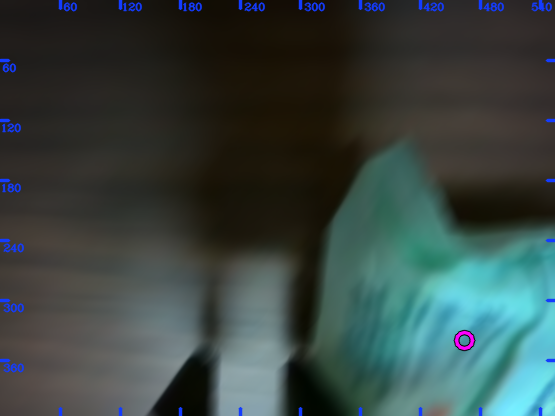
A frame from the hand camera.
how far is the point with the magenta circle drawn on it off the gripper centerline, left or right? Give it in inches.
right by 1.7
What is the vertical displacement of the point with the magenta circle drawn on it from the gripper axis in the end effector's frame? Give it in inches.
up by 0.5
